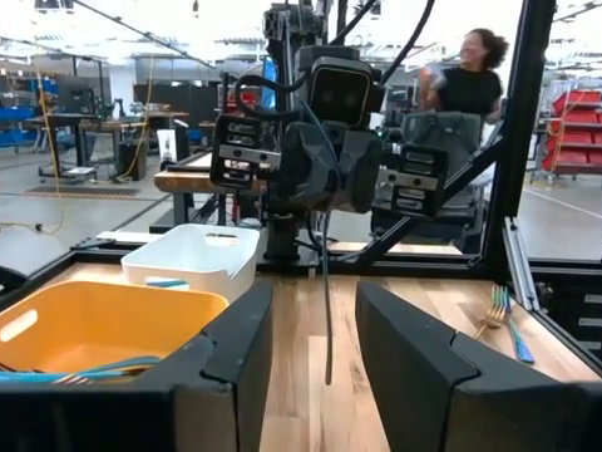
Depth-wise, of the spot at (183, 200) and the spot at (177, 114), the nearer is the spot at (183, 200).
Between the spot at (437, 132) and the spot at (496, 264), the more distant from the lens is the spot at (437, 132).
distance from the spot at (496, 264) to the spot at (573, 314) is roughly 0.5 ft
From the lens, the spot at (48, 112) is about 15.9 ft away.
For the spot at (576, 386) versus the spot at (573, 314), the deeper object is the spot at (573, 314).
